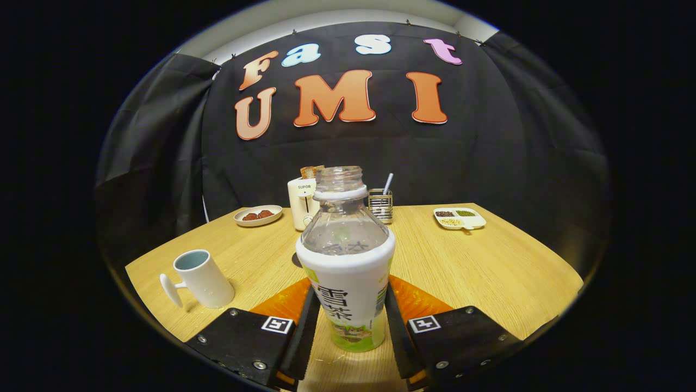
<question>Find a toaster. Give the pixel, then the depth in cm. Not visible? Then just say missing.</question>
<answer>(302, 202), 45 cm</answer>
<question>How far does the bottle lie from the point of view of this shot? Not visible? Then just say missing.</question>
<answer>~8 cm</answer>
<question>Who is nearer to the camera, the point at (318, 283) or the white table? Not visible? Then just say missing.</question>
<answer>missing</answer>
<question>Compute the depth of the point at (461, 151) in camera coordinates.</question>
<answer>~59 cm</answer>
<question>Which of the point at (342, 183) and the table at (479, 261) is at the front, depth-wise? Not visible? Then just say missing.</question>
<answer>the point at (342, 183)</answer>
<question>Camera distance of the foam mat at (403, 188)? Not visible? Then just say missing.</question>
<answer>missing</answer>
